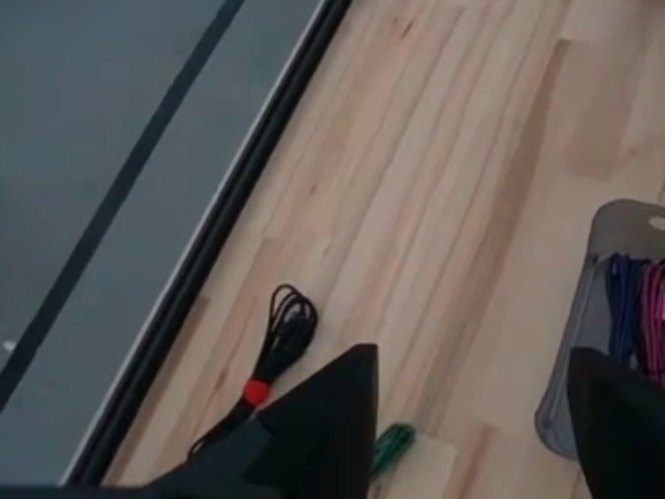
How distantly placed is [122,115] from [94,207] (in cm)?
35.6

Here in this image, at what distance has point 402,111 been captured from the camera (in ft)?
2.076

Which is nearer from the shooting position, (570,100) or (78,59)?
(570,100)

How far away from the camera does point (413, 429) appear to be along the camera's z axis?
48.2 centimetres

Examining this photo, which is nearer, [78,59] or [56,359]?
[56,359]

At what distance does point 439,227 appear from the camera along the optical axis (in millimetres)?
561

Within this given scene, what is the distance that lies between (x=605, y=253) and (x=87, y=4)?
2509 mm

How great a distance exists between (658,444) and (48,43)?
2769mm

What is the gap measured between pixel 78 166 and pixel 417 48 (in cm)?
176.1

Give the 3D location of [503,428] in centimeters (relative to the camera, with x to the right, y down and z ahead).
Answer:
(14.0, 14.6, 46.7)

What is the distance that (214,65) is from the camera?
2147 mm

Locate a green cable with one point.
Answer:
(391, 440)

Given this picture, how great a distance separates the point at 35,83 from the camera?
7.894 feet

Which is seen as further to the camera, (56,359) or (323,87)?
(56,359)

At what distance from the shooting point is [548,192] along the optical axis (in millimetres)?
538

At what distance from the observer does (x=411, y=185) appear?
0.590 meters

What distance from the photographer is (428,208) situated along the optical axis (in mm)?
572

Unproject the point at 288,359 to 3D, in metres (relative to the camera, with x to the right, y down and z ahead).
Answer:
(-0.038, 0.100, 0.546)

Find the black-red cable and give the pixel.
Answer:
(279,334)
